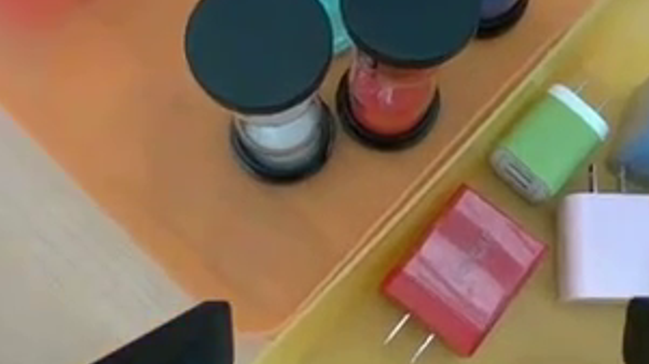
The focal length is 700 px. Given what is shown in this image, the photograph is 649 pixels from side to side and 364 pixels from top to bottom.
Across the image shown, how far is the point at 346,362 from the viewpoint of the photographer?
0.30 m

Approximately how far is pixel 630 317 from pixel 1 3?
11.12 inches

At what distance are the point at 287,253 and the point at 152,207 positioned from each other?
0.209ft

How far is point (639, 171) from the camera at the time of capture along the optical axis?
29.4 cm

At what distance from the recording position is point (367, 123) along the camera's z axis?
0.31 m

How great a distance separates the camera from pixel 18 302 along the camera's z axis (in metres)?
0.31

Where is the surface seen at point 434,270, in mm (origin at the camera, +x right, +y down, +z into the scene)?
(44, 35, 276)

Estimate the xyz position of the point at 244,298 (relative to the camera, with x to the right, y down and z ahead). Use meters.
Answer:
(-0.034, 0.051, 0.305)

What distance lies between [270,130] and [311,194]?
0.05m

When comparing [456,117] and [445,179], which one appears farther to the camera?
[456,117]

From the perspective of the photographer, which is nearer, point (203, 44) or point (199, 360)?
point (199, 360)

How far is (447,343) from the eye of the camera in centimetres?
27.3

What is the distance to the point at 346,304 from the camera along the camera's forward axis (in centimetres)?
29.7

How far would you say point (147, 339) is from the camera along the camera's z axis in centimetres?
9.1

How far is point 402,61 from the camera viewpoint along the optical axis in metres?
0.22

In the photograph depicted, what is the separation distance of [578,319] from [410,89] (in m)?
0.13

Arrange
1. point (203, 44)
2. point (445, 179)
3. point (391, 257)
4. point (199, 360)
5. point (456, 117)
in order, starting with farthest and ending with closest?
point (456, 117) > point (391, 257) > point (445, 179) > point (203, 44) > point (199, 360)

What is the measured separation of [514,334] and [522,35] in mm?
140

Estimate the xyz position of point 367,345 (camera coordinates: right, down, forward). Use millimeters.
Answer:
(19, 70, 297)

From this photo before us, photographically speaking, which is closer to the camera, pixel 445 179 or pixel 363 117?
pixel 445 179

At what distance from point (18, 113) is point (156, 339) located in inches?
10.59

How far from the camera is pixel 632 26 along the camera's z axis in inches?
12.63

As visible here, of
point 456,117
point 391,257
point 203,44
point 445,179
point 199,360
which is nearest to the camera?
point 199,360
